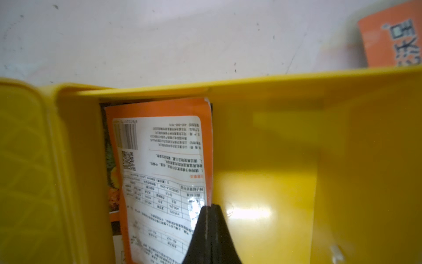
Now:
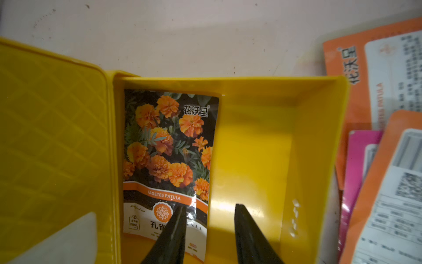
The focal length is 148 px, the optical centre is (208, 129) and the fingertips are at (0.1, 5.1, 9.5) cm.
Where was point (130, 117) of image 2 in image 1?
[109, 136]
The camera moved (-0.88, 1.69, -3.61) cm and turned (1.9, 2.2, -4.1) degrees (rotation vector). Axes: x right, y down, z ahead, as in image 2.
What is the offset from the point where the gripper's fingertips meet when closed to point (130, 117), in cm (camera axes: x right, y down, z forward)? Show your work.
Match in image 1: (109, 136)
Lens distortion: small
Corrected for the turn = (109, 136) rotated by (-1.9, -2.2, 4.1) degrees = (100, 134)
Shift in x = 100 − 130 = -30 px
Pixels from centre = 100 − 208 = -108 px
Depth = (focal length × move right − pixels from centre × move ahead) / shift = (148 × (-0.88) − (-108) × (-3.61)) / (-30) = (-130.24 − 389.88) / (-30) = -520.12 / (-30) = 17.3 cm
Right of the camera = (x − centre x) × depth / focal length = (130 − 208) × 17.3 / 148 = -9.1 cm
Down from the camera = (y − centre y) × depth / focal length = (117 − 129) × 17.3 / 148 = -1.4 cm
From the fingertips = (right, down, depth) − fingertips = (-9.1, -1.4, 17.3) − (0.1, 5.1, 9.5) = (-9.2, -6.5, 7.8) cm
Would the fingertips close on that exact spot? no
